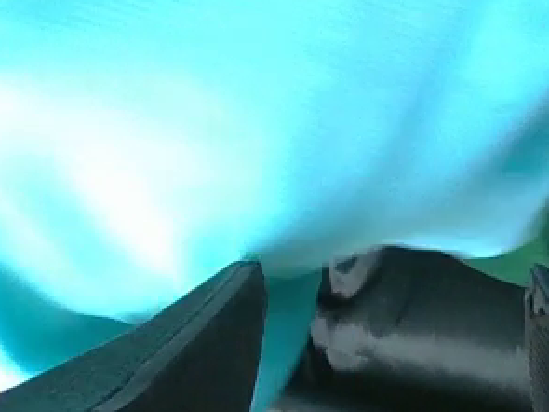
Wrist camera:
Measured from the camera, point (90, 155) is 5.9in away.
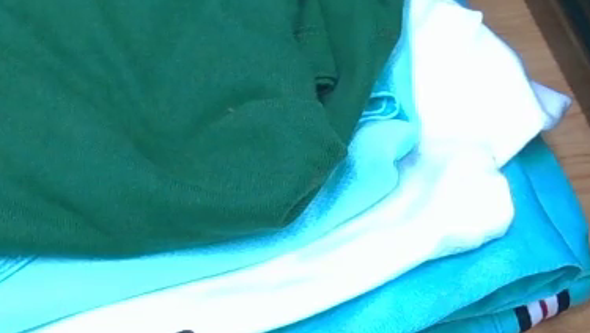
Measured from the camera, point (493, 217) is 6.8in away.
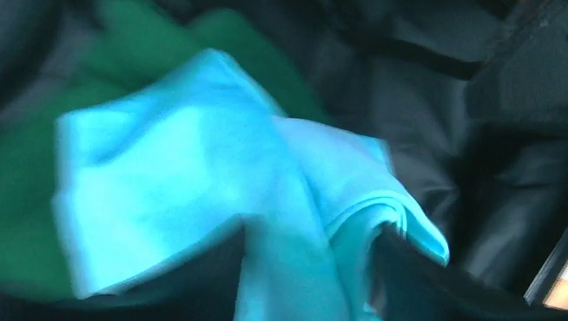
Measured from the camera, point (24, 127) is 10.1in away.
